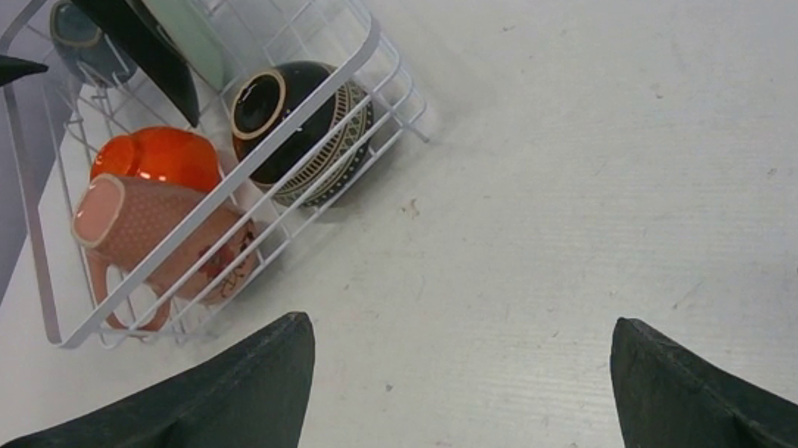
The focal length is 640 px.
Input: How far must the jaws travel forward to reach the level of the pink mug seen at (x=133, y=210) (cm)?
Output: That'd be 20.4 cm.
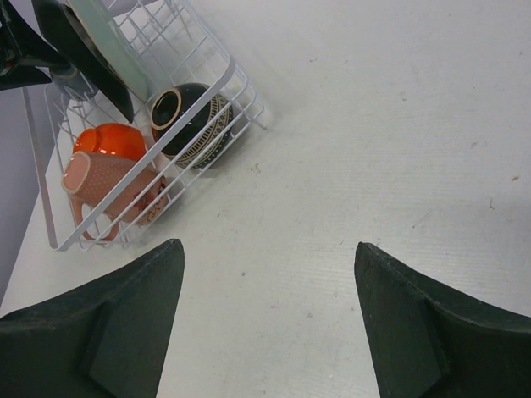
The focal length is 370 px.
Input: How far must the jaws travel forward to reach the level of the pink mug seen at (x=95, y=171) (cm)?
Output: That'd be 21.1 cm.
